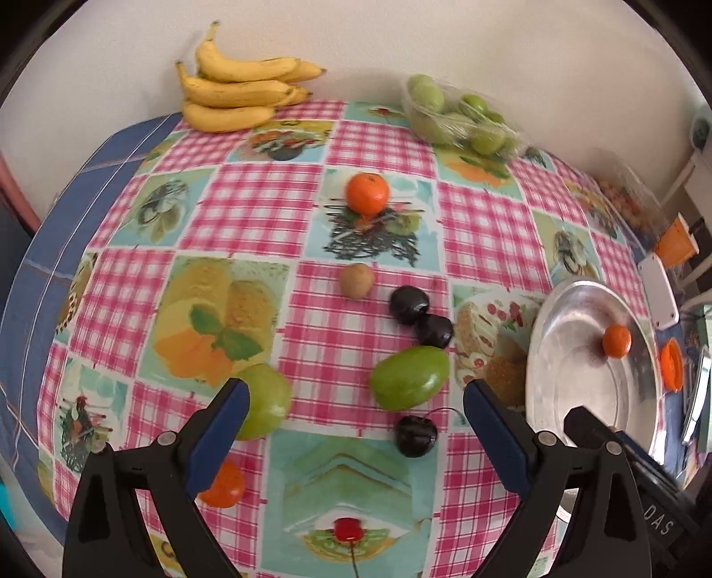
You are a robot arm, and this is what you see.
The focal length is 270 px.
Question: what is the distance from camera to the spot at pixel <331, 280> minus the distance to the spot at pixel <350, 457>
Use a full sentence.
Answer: The spot at pixel <331, 280> sits deeper in the scene than the spot at pixel <350, 457>, by 2.1 inches.

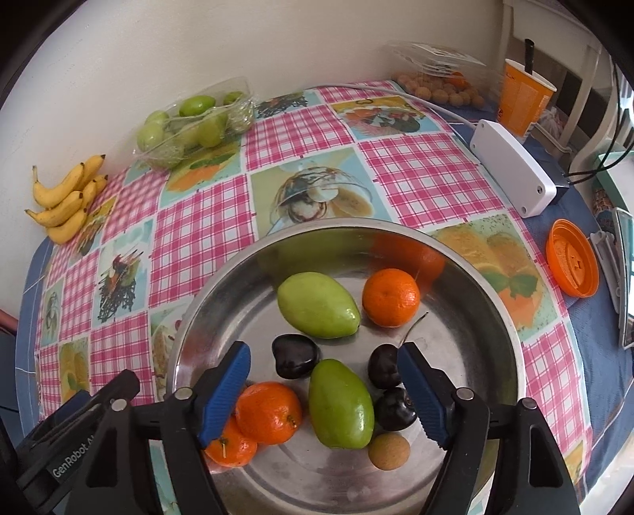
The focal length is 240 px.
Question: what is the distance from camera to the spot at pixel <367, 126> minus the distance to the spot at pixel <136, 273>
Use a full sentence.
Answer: The spot at pixel <367, 126> sits deeper in the scene than the spot at pixel <136, 273>, by 1.4 inches.

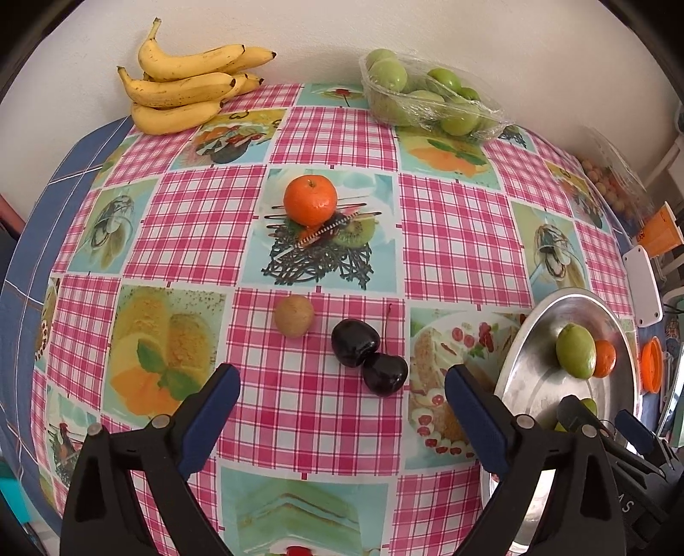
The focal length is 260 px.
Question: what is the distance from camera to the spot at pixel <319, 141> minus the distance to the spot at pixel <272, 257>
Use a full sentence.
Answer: The spot at pixel <319, 141> sits deeper in the scene than the spot at pixel <272, 257>, by 1.8 inches.

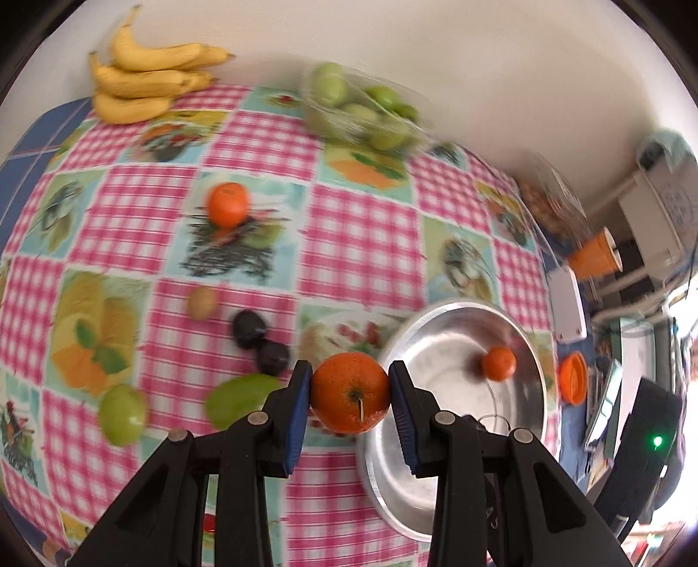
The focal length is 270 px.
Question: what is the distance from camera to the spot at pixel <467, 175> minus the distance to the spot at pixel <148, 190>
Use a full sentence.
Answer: The spot at pixel <467, 175> sits deeper in the scene than the spot at pixel <148, 190>, by 6.6 inches.

